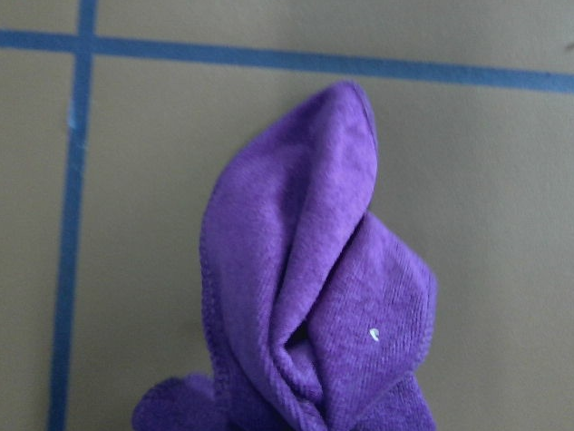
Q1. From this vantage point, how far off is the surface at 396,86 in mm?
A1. The camera is 223 mm from the surface at 396,86.

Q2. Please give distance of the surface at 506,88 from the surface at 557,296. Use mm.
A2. approx 115 mm

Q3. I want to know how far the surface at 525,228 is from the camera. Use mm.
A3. Looks like 223 mm.

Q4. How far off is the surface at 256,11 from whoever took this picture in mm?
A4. 223 mm, roughly.

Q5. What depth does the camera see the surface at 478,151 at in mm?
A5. 223 mm or so.

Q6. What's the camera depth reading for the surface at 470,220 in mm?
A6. That's 223 mm.

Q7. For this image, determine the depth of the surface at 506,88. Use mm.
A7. I'd say 224 mm.

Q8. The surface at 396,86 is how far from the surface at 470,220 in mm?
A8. My estimate is 82 mm.

